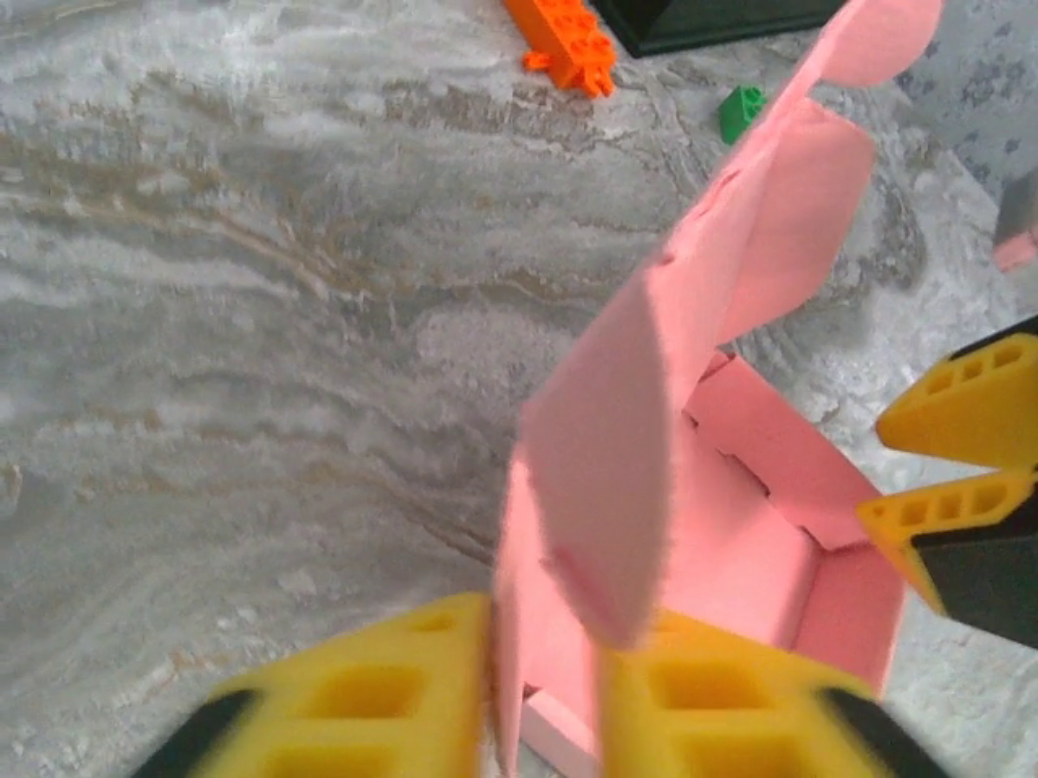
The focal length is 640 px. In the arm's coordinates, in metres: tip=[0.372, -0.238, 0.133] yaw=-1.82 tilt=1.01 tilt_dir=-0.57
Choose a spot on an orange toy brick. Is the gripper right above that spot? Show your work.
Orange toy brick: pixel (571, 49)
Where the gripper would land: (365, 676)
Error right in the image ≈ 0.063 m
Error up in the image ≈ 0.291 m
Image right, in the arm's axes = (cos(yaw), sin(yaw)) = (cos(-1.82), sin(-1.82)) = (-0.247, -0.969)
Image up, in the arm's axes = (-sin(yaw), cos(yaw)) = (0.969, -0.247)
Move = error right × image right + error up × image up = 0.063 × (-0.247, -0.969) + 0.291 × (0.969, -0.247) = (0.266, -0.133) m
Target = tip + move = (0.372, -0.238) + (0.266, -0.133) = (0.638, -0.371) m
Length of the move = √(0.266² + (-0.133)²) = 0.297 m
Lined up (within 0.02 m)? 0.297 ≥ 0.02, so no
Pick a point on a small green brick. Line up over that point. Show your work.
Small green brick: pixel (743, 104)
Where the gripper would land: (365, 676)
Error right in the image ≈ 0.182 m
Error up in the image ≈ 0.315 m
Image right, in the arm's axes = (cos(yaw), sin(yaw)) = (cos(-1.82), sin(-1.82)) = (-0.247, -0.969)
Image up, in the arm's axes = (-sin(yaw), cos(yaw)) = (0.969, -0.247)
Move = error right × image right + error up × image up = 0.182 × (-0.247, -0.969) + 0.315 × (0.969, -0.247) = (0.260, -0.254) m
Target = tip + move = (0.372, -0.238) + (0.260, -0.254) = (0.632, -0.492) m
Length of the move = √(0.260² + (-0.254)²) = 0.363 m
Lined up already (within 0.02 m)? 0.363 ≥ 0.02, so no
